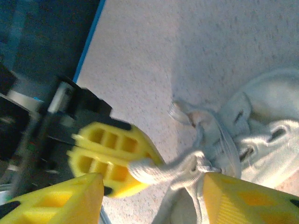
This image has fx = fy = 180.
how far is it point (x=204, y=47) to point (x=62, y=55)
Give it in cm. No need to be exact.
approximately 50 cm

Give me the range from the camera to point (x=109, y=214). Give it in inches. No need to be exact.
approximately 15 in

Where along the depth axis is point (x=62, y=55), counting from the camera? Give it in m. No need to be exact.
approximately 0.60 m

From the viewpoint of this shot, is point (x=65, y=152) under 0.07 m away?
no

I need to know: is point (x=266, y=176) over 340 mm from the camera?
no

